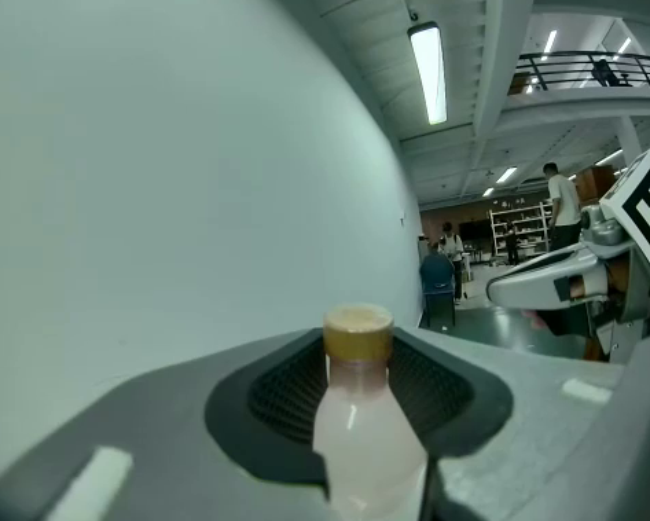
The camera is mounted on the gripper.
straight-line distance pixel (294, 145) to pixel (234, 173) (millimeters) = 282
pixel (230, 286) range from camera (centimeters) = 42
